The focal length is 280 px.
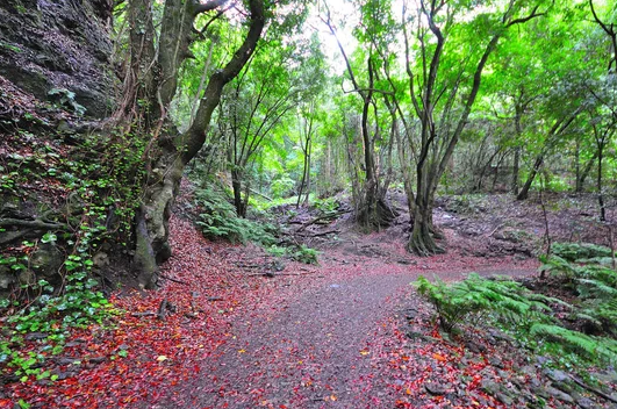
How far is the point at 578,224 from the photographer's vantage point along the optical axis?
41.5 ft

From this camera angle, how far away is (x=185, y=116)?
1738 centimetres

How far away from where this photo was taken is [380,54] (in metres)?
12.0

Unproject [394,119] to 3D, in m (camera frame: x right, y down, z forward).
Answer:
(4.19, -4.15, 13.65)

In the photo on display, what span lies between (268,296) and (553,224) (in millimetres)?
15323

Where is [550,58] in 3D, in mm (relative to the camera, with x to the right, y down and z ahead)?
(10467, -6304, 12219)

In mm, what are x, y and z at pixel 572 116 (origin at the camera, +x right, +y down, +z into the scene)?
(9192, -3048, 9802)

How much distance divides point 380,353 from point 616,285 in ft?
20.2

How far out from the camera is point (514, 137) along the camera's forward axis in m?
12.2

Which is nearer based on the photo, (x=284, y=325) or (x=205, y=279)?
(x=284, y=325)

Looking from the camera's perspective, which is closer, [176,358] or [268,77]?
[176,358]

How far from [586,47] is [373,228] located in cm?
1065

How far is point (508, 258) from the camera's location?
11907 mm

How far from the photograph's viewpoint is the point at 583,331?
541 cm

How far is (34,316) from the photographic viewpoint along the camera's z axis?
3.32 metres

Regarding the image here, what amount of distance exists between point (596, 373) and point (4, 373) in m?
7.64

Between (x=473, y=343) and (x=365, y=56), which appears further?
(x=365, y=56)

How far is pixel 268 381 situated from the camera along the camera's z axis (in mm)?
3228

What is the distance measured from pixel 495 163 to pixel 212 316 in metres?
24.6

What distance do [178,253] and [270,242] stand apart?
4557 mm

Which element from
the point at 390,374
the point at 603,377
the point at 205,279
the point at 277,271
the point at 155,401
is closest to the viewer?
the point at 155,401

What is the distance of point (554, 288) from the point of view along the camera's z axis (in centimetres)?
744

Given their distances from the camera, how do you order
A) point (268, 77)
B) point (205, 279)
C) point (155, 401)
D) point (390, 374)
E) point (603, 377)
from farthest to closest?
point (268, 77)
point (205, 279)
point (603, 377)
point (390, 374)
point (155, 401)
